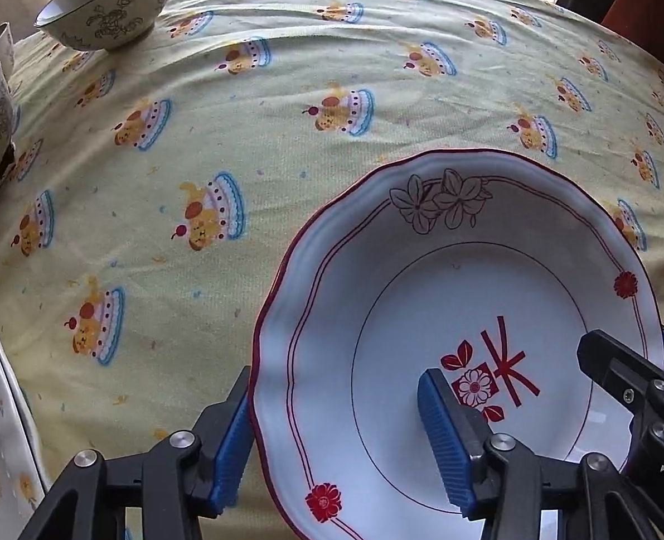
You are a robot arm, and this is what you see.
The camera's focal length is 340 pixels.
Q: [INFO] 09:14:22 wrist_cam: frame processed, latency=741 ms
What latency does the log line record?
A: 741 ms
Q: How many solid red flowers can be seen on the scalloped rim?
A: two
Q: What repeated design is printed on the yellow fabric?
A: It has a repeated print of small cartoon animals with blue and white scalloped shapes.
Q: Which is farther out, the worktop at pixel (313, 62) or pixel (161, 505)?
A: Probably the worktop at pixel (313, 62).
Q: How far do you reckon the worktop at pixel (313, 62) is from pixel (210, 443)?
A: The distance is about 19.9cm.
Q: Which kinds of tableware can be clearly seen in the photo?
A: a plate and a bowl
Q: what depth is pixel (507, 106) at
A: 17.3cm.
